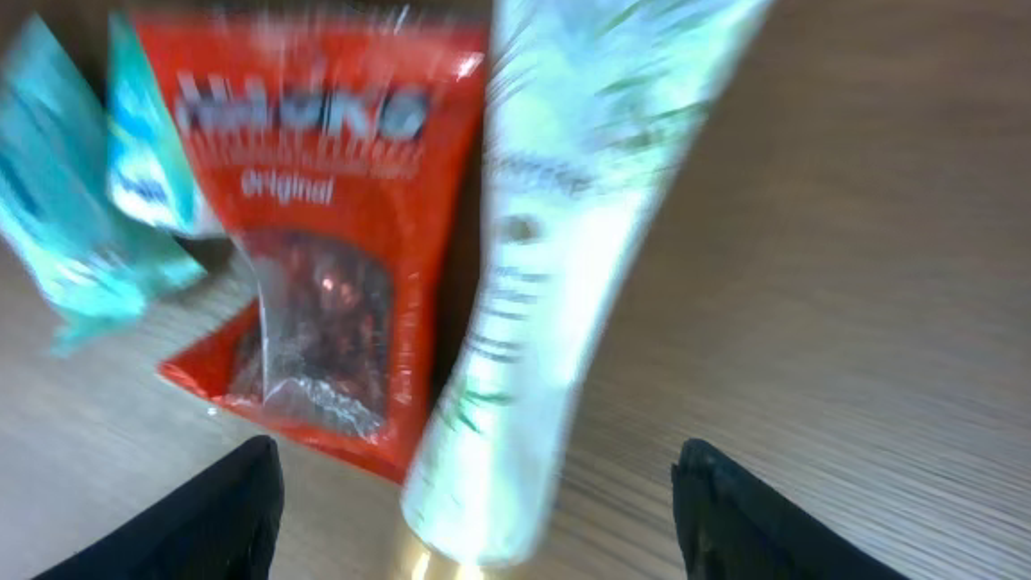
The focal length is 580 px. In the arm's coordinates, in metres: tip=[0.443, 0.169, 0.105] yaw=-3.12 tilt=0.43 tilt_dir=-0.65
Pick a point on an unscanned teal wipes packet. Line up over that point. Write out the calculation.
Unscanned teal wipes packet: at (20, 142)
Where the gripper would land: (564, 340)
Error right in the image ≈ -0.231 m
Error up in the image ≈ 0.055 m
Image right, in the arm's axes = (cos(yaw), sin(yaw)) = (cos(-3.12), sin(-3.12)) = (-1.000, -0.022)
Image up, in the arm's axes = (-sin(yaw), cos(yaw)) = (0.022, -1.000)
Move = error right × image right + error up × image up = -0.231 × (-1.000, -0.022) + 0.055 × (0.022, -1.000) = (0.232, -0.050) m
Goal = tip + move = (0.443, 0.169) + (0.232, -0.050) = (0.675, 0.119) m
Length of the move = √(0.232² + (-0.050)²) = 0.237 m
Already lined up (within 0.02 m)? 0.237 ≥ 0.02, so no
